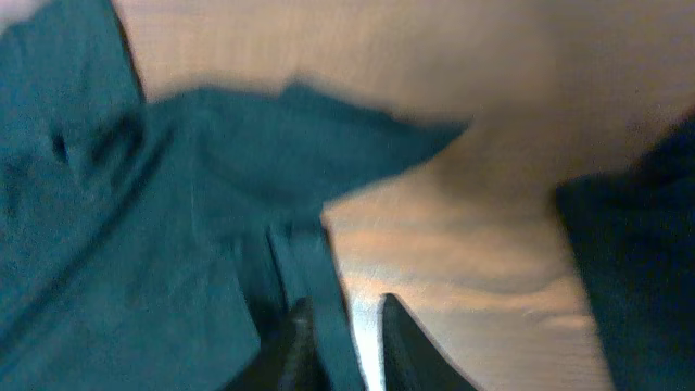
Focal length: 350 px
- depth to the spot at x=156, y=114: 24 centimetres
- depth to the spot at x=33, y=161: 26 centimetres
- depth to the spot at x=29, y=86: 27 centimetres
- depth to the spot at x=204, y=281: 22 centimetres
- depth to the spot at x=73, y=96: 26 centimetres
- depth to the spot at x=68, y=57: 27 centimetres
